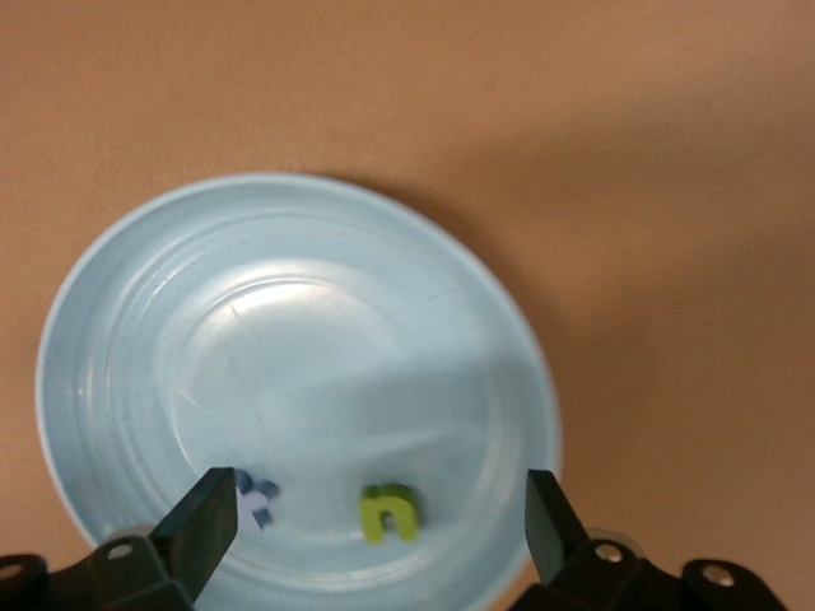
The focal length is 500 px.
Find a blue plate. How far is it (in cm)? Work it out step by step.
Pixel: (284, 327)
Edges: (37, 392), (553, 392)
Apparent span = 553 − 37 = 516 px
True span ≈ 19.2 cm
Distance from the camera = focal length × true span ÷ apparent span = 500 × 19.2 ÷ 516 = 18.6 cm
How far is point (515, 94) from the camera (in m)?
0.171
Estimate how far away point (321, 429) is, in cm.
20.4
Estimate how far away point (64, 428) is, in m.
0.197
